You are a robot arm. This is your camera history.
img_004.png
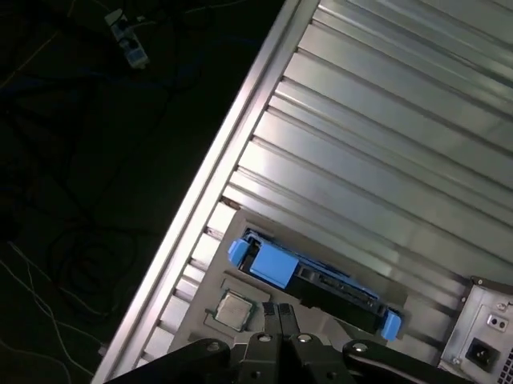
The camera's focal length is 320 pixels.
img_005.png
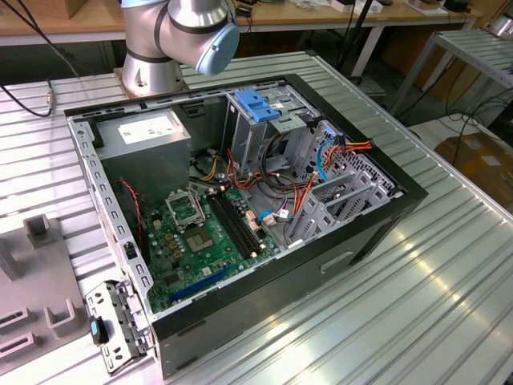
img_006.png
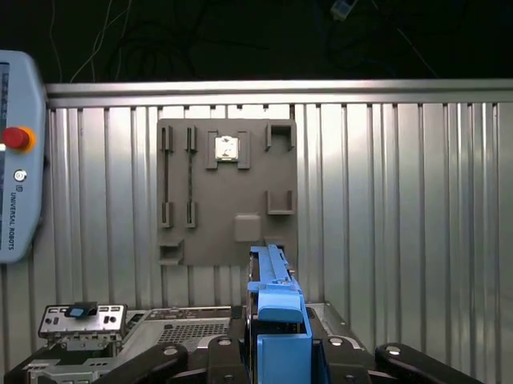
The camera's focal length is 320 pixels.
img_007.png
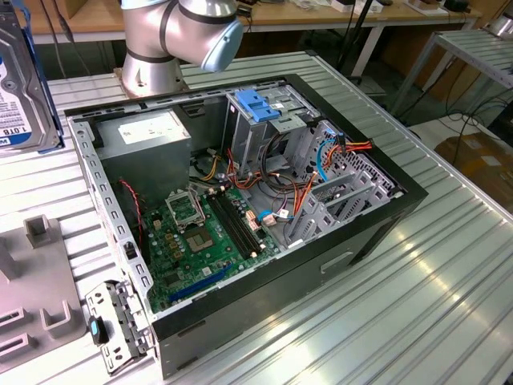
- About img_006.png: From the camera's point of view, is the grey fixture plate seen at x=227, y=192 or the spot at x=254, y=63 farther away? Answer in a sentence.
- Between the spot at x=254, y=63 and the grey fixture plate seen at x=227, y=192, the greater distance from the camera belongs to the spot at x=254, y=63.
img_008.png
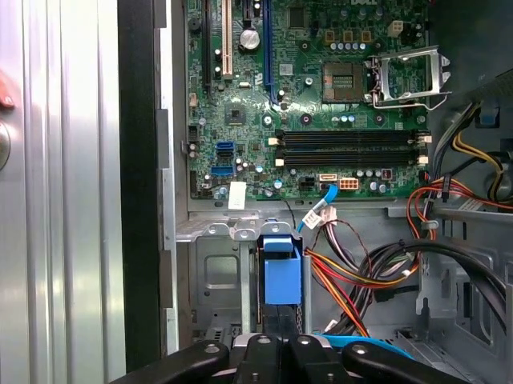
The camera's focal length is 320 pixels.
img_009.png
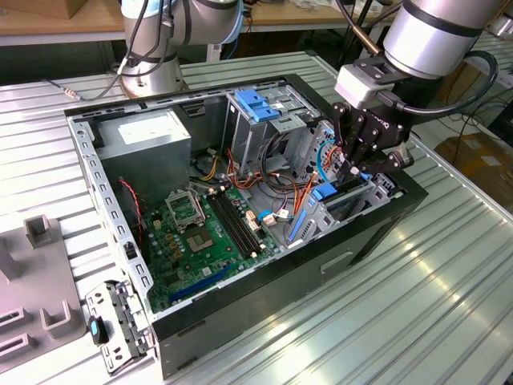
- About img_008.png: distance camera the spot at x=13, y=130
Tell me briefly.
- The spot at x=13, y=130 sits 33.5 centimetres from the camera.
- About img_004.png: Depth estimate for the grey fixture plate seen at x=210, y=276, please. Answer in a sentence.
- The grey fixture plate seen at x=210, y=276 is at a depth of 35.3 centimetres.
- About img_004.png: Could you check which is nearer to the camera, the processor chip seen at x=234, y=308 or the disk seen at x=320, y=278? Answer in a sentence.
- Between the processor chip seen at x=234, y=308 and the disk seen at x=320, y=278, the one closer to the camera is the disk.
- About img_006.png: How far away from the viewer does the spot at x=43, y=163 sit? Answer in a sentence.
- The distance from the camera to the spot at x=43, y=163 is 44.2 centimetres.
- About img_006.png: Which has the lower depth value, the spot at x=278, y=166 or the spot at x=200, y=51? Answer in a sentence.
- Of the spot at x=200, y=51 and the spot at x=278, y=166, the one nearer the lens is the spot at x=278, y=166.
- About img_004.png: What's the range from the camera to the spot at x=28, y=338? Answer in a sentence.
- The photo places the spot at x=28, y=338 at a depth of 117.5 centimetres.
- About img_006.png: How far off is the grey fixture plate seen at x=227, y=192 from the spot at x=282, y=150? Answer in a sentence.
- In the real scene, the spot at x=282, y=150 and the grey fixture plate seen at x=227, y=192 are separated by 10.2 centimetres, point to point.
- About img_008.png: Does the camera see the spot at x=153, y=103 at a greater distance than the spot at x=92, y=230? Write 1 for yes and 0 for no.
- 0
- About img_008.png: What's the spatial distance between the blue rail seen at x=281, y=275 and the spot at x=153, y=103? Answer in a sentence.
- The segment joining the blue rail seen at x=281, y=275 and the spot at x=153, y=103 has a length of 11.7 centimetres.
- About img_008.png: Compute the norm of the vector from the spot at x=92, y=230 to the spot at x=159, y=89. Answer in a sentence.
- Measured point to point, the spot at x=92, y=230 and the spot at x=159, y=89 are 23.1 centimetres apart.
